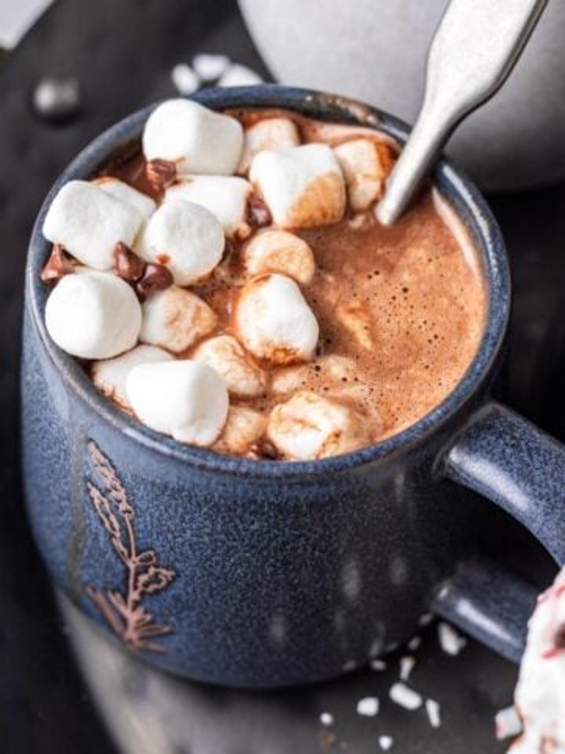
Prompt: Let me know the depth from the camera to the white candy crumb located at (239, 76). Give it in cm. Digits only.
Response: 54.6

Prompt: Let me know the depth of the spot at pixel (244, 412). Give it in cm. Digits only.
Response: 43.3

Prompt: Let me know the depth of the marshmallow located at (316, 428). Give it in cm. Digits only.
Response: 43.0

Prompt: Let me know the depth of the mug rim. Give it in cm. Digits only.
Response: 47.3

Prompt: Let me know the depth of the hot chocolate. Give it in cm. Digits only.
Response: 44.5

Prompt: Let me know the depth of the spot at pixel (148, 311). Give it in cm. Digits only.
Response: 44.1

